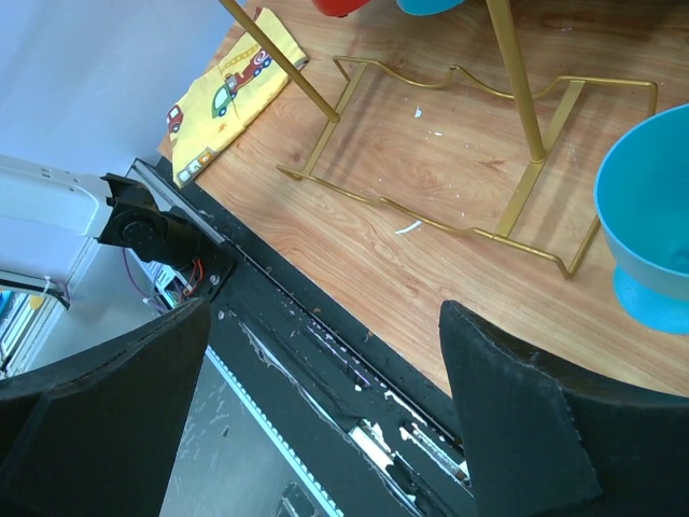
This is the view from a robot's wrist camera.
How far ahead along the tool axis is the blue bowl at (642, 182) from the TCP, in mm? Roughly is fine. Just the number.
87
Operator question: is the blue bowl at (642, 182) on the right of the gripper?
Yes
